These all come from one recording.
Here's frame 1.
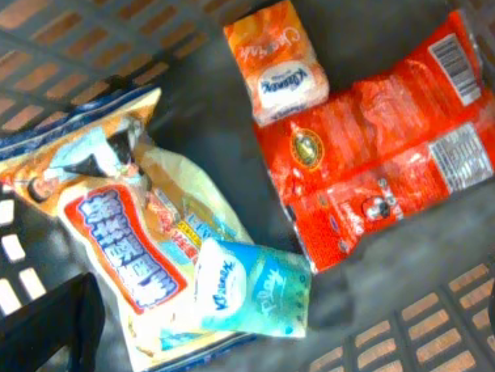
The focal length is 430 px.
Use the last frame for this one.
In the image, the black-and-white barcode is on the right.
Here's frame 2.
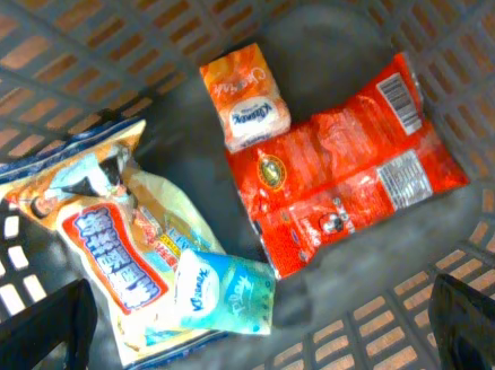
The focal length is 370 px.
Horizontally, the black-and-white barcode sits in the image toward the right.
